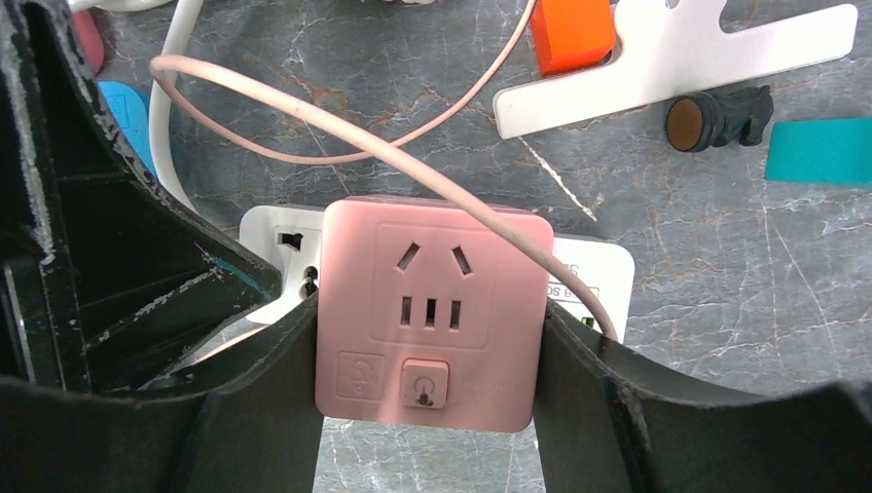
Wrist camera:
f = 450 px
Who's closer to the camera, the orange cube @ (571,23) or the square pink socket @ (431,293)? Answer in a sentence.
Of the orange cube @ (571,23) and the square pink socket @ (431,293), the camera is closer to the square pink socket.
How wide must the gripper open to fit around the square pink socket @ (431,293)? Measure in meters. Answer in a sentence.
The square pink socket @ (431,293) is roughly 0.057 meters across.
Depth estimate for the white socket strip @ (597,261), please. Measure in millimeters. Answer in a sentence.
The white socket strip @ (597,261) is at a depth of 174 millimeters.
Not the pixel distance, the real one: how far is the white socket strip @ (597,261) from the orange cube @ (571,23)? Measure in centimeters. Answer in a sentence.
In the real scene, the white socket strip @ (597,261) and the orange cube @ (571,23) are separated by 9.3 centimeters, point to point.
